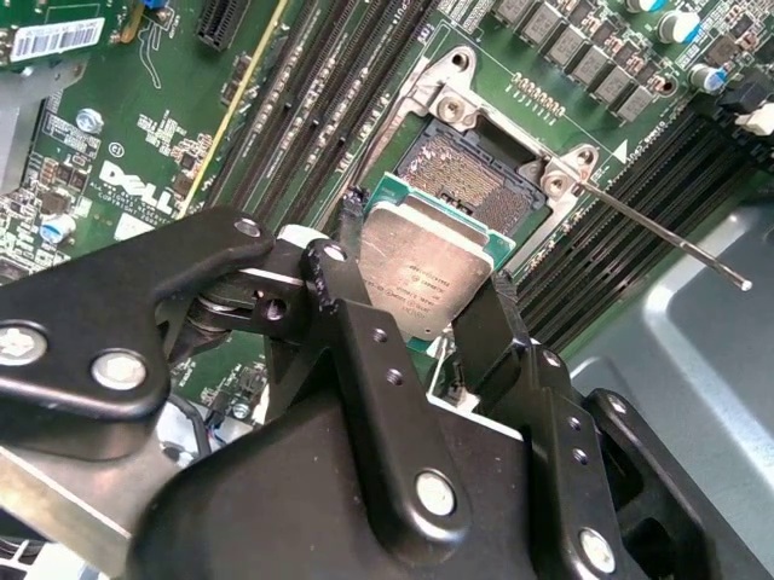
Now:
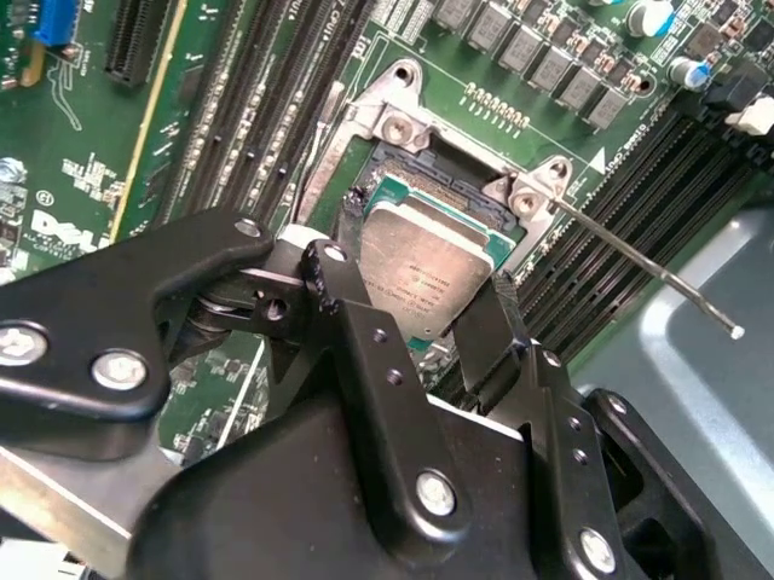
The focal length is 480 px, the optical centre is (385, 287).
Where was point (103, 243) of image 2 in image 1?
[164, 198]
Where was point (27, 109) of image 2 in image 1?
[113, 65]
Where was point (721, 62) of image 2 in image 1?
[734, 71]
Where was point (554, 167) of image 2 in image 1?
[581, 154]
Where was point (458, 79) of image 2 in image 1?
[507, 68]
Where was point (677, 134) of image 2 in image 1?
[692, 132]
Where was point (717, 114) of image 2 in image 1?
[729, 115]
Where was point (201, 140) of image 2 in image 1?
[270, 106]
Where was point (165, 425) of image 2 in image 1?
[192, 382]
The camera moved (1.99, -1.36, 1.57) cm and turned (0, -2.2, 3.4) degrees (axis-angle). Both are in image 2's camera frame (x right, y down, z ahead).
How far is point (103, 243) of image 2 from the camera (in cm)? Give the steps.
Same point in image 1: (164, 198)
Lens distortion: small
Corrected for the turn = (164, 198) rotated by (0, 2.2, -3.4) degrees = (181, 212)
Disparity in x = 181 - 103 = 78 px
Pixels from centre = 181 - 385 = -204 px
Depth = (focal length * move right - pixels from centre * move ahead) / disparity = (480 * 1.99 - (-204) * 1.57) / 78 = (955.2 - (-320.28)) / 78 = 1275.48 / 78 = 16.4 cm
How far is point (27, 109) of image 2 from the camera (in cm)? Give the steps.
Same point in image 1: (113, 65)
Lens distortion: small
Corrected for the turn = (113, 65) rotated by (0, 2.2, -3.4) degrees = (125, 85)
Disparity in x = 125 - 27 = 98 px
Pixels from centre = 125 - 385 = -260 px
Depth = (focal length * move right - pixels from centre * move ahead) / disparity = (480 * 1.99 - (-260) * 1.57) / 98 = (955.2 - (-408.2)) / 98 = 1363.4 / 98 = 13.9 cm
